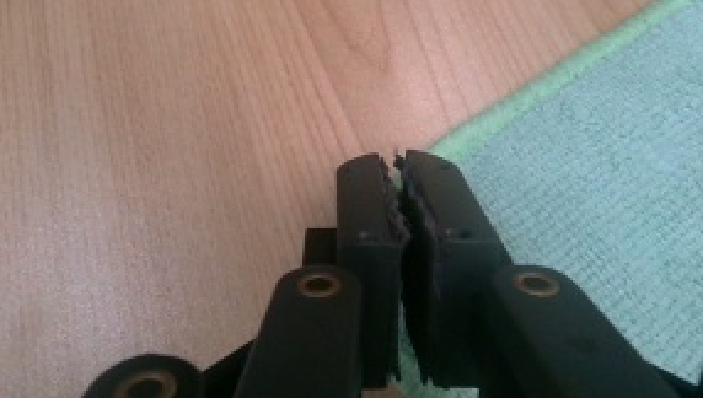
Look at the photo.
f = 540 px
In this picture, how far from the camera is pixel [603, 219] (centimeters)? 11.5 cm
In this picture, how far from the camera is the cloth located at [687, 178] (centimeters)? 11.7 cm
In this picture, how far from the camera is pixel [175, 293] (centimeters)? 11.3 cm
In this picture, how far from the camera is pixel [222, 249] (centimeters)? 11.6 cm
In this picture, how far from the camera is pixel [411, 40] (centimeters)? 13.1 cm
In this picture, how far from the camera is pixel [168, 62] (centimeters)? 13.1 cm
